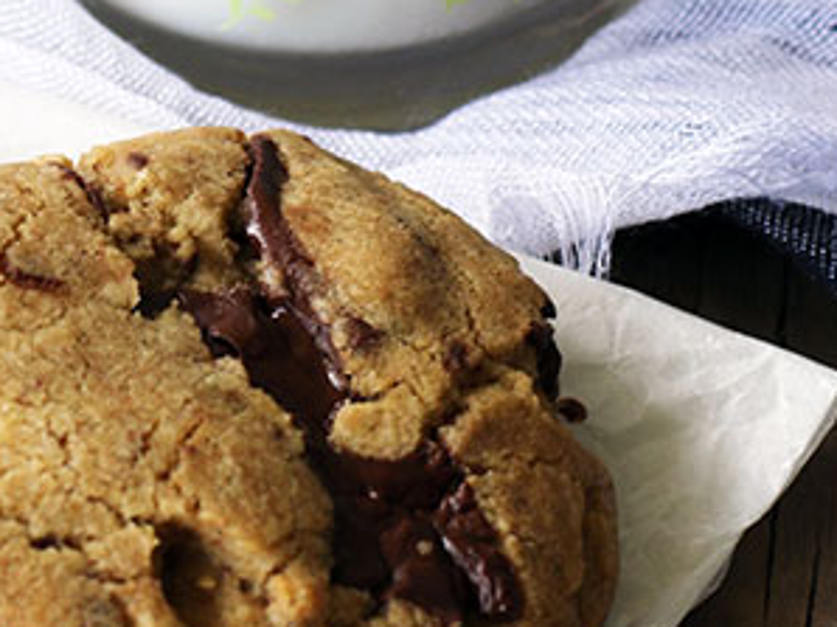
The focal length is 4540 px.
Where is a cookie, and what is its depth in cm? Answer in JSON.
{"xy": [169, 448], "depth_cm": 41.1}
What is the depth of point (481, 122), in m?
0.494
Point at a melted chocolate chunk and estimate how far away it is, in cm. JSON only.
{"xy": [310, 383], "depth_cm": 42.4}
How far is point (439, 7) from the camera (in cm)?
49.5
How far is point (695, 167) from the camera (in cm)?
47.6
